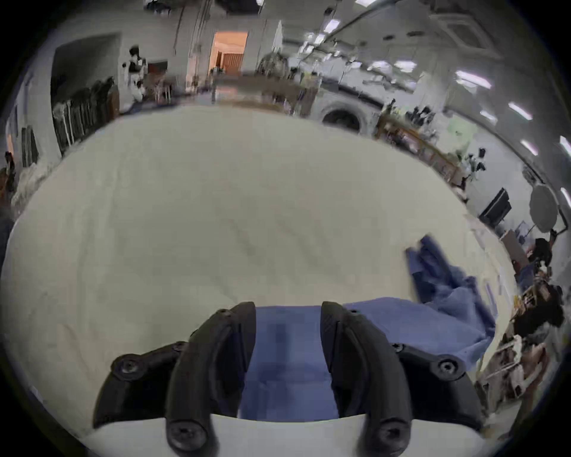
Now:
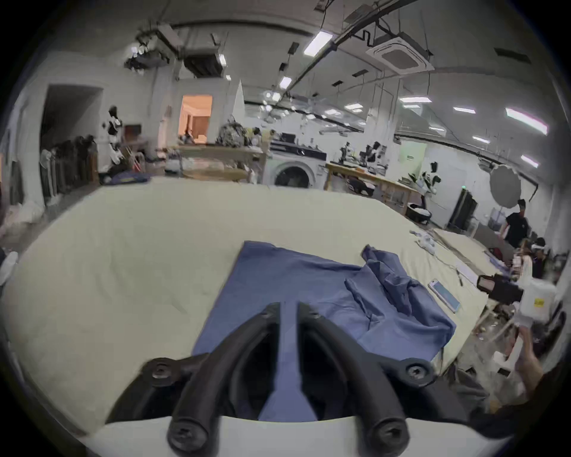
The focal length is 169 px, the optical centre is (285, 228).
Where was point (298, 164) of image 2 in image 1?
[349, 107]
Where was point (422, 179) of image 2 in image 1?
[468, 161]
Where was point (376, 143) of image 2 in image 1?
[427, 108]
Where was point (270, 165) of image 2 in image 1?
[319, 103]
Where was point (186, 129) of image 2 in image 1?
[216, 65]
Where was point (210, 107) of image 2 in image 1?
[244, 45]
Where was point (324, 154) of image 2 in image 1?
[380, 104]
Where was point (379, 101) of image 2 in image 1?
[433, 67]
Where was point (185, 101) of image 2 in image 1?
[217, 38]
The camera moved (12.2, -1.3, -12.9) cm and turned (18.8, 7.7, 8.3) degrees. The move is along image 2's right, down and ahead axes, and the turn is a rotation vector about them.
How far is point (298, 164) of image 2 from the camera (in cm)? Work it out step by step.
Same point in image 1: (349, 107)
Lens distortion: too large to triangulate
Depth ≈ 151.6 cm
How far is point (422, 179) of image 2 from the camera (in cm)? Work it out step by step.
Same point in image 1: (468, 161)
Lens distortion: too large to triangulate
Depth ≈ 317.4 cm
